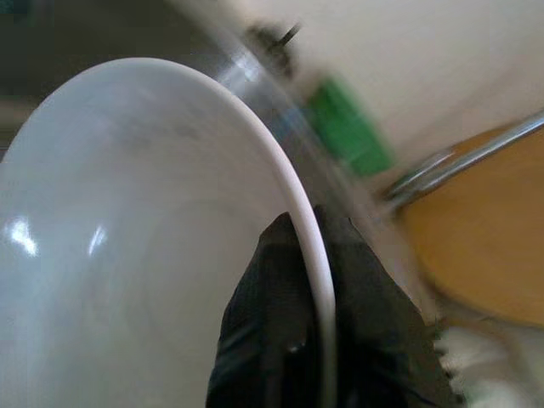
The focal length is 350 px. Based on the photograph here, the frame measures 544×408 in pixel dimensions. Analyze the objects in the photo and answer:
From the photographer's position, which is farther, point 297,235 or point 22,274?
point 22,274

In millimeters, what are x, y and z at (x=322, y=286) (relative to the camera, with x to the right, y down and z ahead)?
(9, 16, 63)

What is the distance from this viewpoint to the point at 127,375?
13.4cm

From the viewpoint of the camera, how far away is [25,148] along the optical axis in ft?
0.41

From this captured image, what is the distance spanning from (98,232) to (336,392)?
0.12 metres

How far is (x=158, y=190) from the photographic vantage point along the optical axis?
0.444 ft

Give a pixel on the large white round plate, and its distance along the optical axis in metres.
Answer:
(127,247), 0.142 metres

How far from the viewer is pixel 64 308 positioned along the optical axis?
0.14 m

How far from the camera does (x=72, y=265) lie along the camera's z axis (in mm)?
142

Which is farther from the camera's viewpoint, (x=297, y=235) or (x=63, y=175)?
(x=63, y=175)

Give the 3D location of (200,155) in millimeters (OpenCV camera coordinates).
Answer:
(-24, -15, 117)

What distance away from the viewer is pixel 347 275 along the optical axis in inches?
2.47

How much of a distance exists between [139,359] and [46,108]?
98 millimetres

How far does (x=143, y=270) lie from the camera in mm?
140

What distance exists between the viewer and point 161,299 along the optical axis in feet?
0.45

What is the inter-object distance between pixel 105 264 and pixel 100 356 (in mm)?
36

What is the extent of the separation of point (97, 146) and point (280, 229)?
9.0 centimetres
